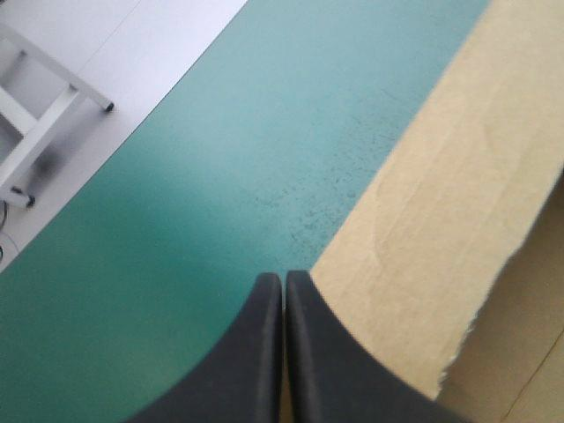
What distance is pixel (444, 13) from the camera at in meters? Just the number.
0.510
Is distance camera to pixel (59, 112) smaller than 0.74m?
nope
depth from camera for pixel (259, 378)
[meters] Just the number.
0.070
